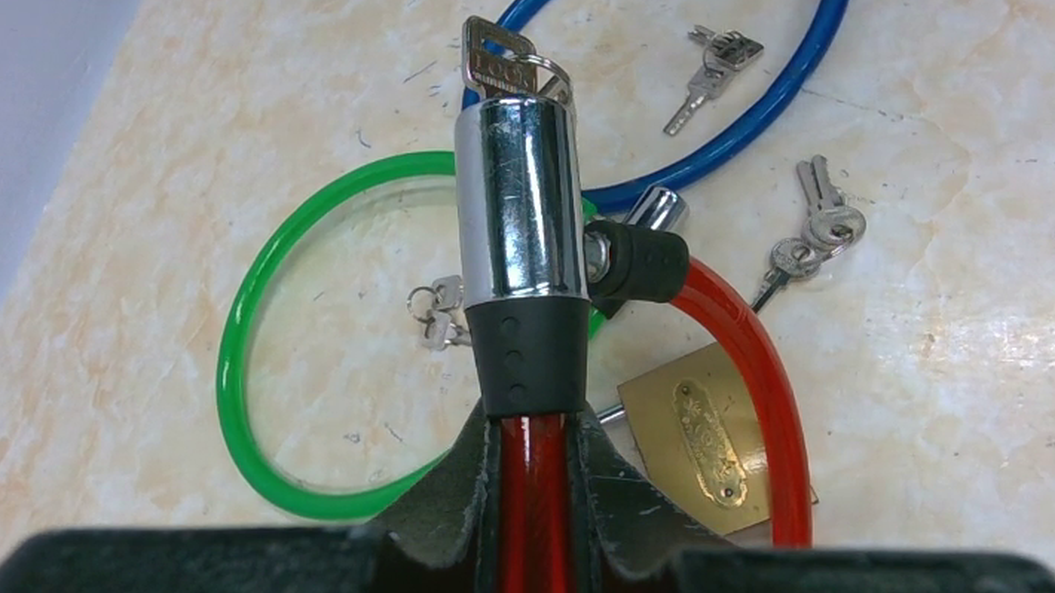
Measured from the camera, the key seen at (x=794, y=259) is 252mm away.
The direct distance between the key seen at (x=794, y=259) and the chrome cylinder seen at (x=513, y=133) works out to 170mm.
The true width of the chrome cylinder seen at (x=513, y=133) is 23mm.
